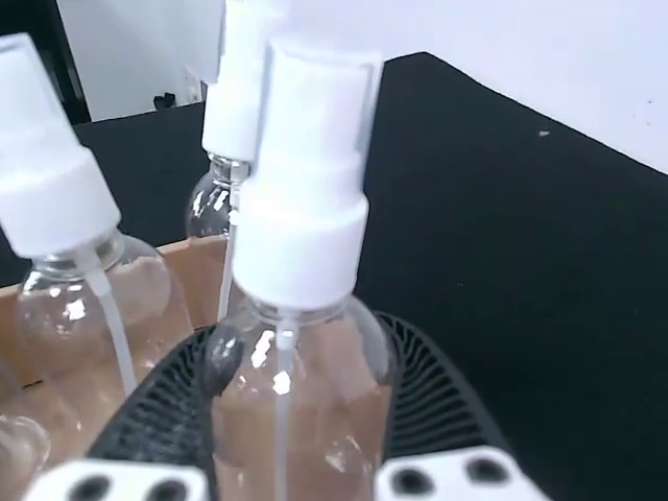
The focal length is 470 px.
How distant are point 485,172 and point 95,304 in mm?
284

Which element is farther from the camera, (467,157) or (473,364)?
(467,157)

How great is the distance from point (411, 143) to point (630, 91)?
0.172 meters

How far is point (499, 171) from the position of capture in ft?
1.102

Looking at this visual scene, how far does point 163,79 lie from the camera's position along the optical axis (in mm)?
1848

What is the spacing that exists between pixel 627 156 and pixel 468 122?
12.4cm

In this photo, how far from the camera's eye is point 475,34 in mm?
463

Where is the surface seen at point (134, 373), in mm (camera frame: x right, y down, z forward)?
(-52, 34, 127)

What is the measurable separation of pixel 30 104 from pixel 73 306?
0.152 ft

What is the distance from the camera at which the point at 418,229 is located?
11.37 inches

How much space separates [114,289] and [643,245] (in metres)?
0.286

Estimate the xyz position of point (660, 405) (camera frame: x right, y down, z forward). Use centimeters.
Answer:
(13.9, 6.7, 19.7)

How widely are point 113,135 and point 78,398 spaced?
0.260 m

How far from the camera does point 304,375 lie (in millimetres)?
97

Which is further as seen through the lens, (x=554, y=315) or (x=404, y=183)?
(x=404, y=183)

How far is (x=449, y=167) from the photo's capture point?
34.0cm

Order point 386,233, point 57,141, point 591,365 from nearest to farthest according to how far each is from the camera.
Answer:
point 57,141 < point 591,365 < point 386,233

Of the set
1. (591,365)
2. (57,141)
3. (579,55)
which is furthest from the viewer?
(579,55)

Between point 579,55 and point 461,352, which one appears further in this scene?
point 579,55

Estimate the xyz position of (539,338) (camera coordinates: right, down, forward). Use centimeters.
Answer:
(9.9, 4.4, 22.3)

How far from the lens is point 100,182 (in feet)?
0.348

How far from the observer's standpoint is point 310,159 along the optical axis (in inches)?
3.15

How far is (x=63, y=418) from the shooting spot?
18.7cm
